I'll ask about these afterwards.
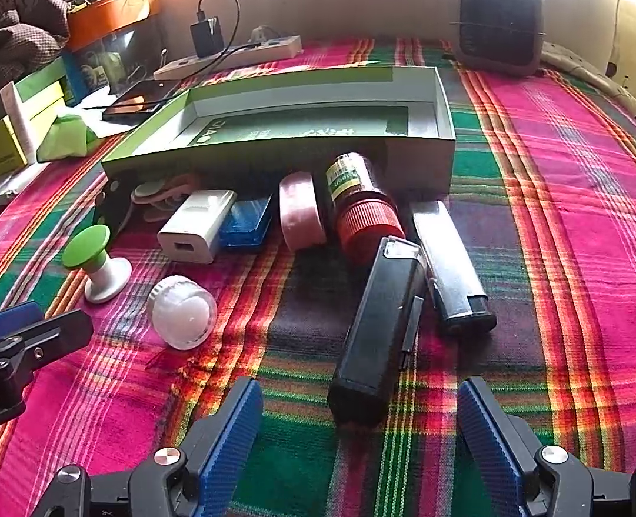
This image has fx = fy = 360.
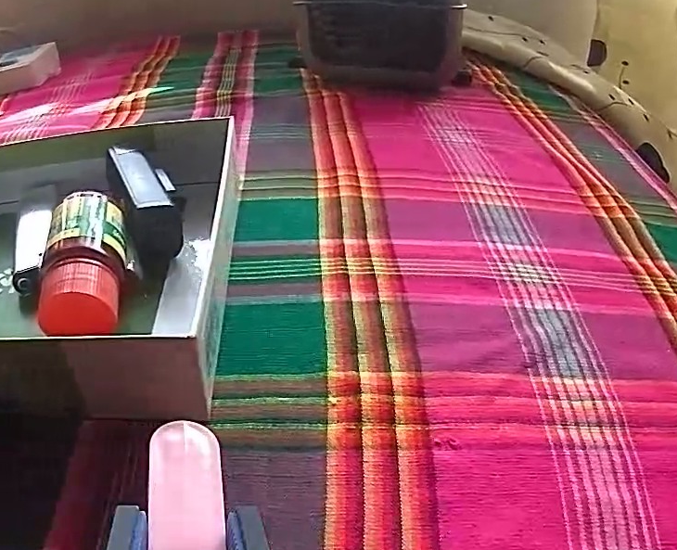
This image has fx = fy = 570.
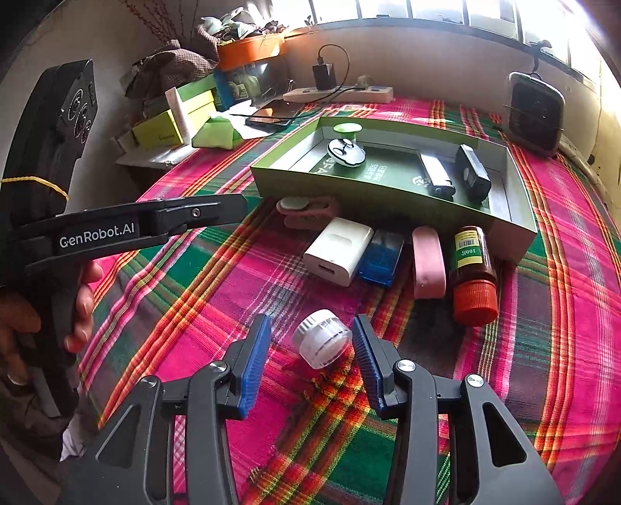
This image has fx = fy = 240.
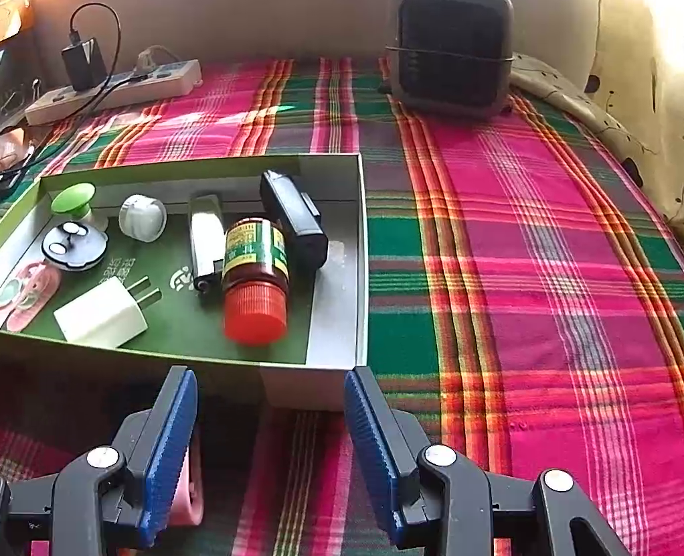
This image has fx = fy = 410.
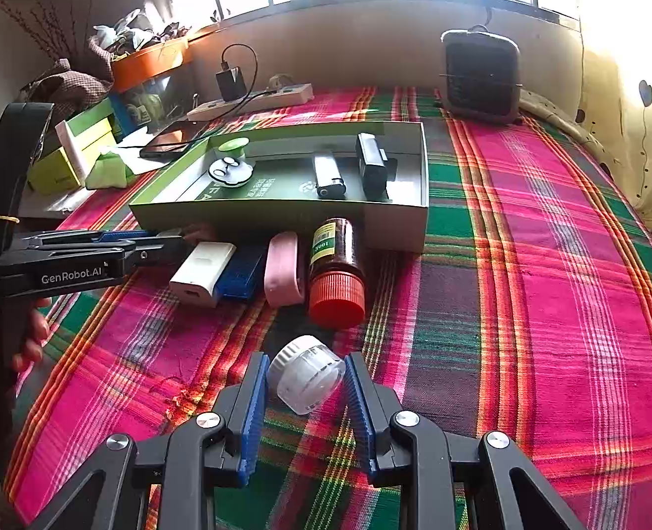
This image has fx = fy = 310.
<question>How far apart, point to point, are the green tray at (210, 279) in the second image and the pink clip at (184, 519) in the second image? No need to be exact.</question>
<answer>I get 8 centimeters.</answer>
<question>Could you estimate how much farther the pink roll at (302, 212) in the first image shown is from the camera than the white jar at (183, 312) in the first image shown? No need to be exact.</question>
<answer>It's 3 centimeters deeper.</answer>
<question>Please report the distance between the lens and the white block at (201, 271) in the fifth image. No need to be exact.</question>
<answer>Approximately 18 centimeters.</answer>
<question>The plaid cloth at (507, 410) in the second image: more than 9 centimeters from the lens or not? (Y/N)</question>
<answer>Y</answer>
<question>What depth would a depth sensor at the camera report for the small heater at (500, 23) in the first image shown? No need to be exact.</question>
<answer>Estimated at 33 centimeters.</answer>
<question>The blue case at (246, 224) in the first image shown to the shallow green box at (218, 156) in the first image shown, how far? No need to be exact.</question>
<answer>Estimated: 6 centimeters.</answer>
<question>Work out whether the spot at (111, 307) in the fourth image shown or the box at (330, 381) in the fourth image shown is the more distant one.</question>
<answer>The spot at (111, 307) in the fourth image shown, it's more distant.</answer>
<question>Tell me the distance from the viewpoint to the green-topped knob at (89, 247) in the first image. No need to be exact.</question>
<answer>Roughly 17 centimeters from the viewpoint.</answer>
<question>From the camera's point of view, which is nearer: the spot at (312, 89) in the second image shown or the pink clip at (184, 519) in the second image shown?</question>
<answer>The pink clip at (184, 519) in the second image shown sits closer.</answer>
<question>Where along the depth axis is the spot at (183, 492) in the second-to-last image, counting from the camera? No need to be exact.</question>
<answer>I'd say 12 centimeters.</answer>
